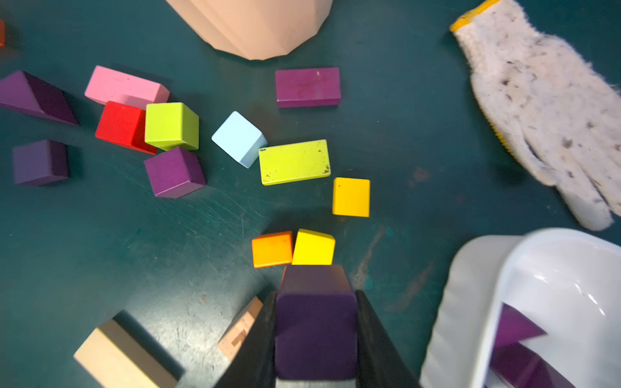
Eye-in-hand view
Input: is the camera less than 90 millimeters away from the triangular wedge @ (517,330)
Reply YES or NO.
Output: NO.
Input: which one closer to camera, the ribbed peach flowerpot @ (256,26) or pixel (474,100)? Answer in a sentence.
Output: Between the ribbed peach flowerpot @ (256,26) and pixel (474,100), the lens is nearest to the ribbed peach flowerpot @ (256,26).
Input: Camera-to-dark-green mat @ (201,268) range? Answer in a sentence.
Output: Looking through the camera, the dark-green mat @ (201,268) is about 189 millimeters away.
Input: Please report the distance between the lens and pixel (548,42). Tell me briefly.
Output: The distance between the lens and pixel (548,42) is 216 millimeters.
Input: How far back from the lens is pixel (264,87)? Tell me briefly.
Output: Pixel (264,87) lies at roughly 212 millimeters from the camera.
